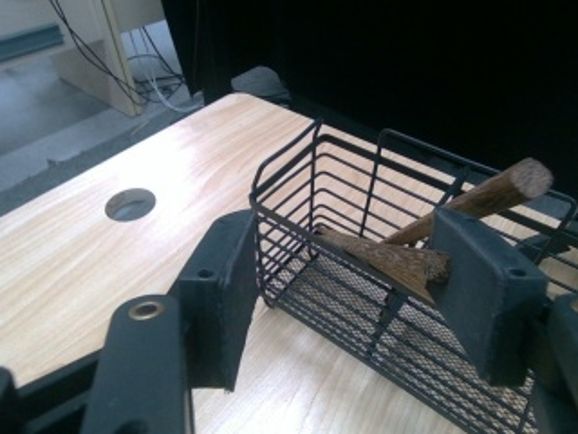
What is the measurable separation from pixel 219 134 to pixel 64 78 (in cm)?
177.8

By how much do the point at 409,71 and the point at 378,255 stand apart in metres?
1.157

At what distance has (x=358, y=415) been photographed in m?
0.261

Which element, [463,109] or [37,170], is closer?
[463,109]

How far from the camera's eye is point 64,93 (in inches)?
70.53

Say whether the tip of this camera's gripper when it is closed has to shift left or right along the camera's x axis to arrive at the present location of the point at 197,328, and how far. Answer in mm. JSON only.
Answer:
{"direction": "left", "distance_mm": 31}

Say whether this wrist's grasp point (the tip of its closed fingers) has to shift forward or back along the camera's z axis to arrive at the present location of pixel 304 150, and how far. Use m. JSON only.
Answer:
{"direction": "forward", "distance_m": 0.148}

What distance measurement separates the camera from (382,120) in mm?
1341

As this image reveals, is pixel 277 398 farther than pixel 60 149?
No

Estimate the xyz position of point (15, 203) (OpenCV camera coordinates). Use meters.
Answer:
(-0.865, -0.043, 1.265)

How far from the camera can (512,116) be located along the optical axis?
3.390 ft

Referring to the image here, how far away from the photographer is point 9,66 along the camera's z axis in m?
1.241

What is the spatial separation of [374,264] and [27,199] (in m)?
1.408

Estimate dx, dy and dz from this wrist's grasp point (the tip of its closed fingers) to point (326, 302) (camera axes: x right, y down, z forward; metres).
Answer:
(0.016, 0.063, 0.207)

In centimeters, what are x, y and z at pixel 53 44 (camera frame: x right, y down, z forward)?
(-76.6, -56.2, 129.5)

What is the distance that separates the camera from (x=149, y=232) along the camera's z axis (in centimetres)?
37.9

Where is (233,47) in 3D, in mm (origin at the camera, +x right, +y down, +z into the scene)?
(-202, -623, 1451)

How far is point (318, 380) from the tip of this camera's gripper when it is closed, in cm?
19.7

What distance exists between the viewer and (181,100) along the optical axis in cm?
174.3

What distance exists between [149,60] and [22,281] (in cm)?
193.1

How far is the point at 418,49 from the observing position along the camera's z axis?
3.648 feet

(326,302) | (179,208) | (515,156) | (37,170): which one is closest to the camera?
(326,302)

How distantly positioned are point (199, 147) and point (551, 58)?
2.930 feet

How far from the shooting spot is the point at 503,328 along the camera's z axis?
0.069 metres

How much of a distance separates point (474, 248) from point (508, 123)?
1.156 metres

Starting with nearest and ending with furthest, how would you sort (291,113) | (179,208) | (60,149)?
(179,208)
(291,113)
(60,149)

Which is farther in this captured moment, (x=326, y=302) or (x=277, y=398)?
(x=326, y=302)
